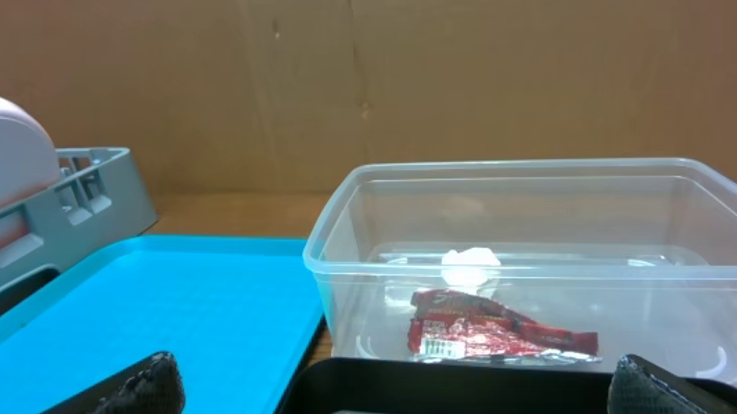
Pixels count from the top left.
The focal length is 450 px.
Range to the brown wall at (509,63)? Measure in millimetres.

538 millimetres

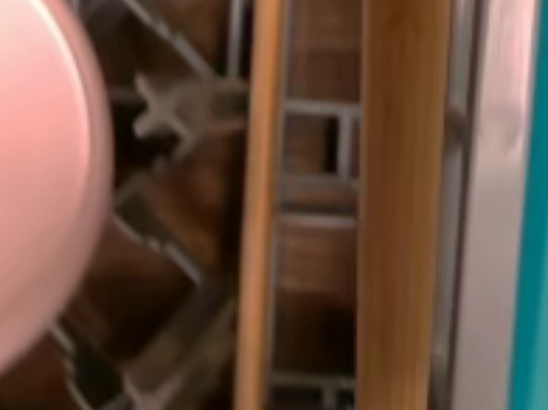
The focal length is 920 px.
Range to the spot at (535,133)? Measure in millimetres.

239 millimetres

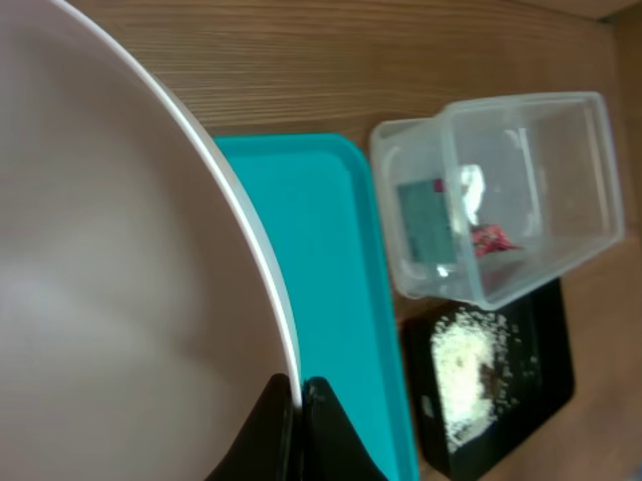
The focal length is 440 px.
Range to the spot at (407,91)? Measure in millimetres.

497 millimetres

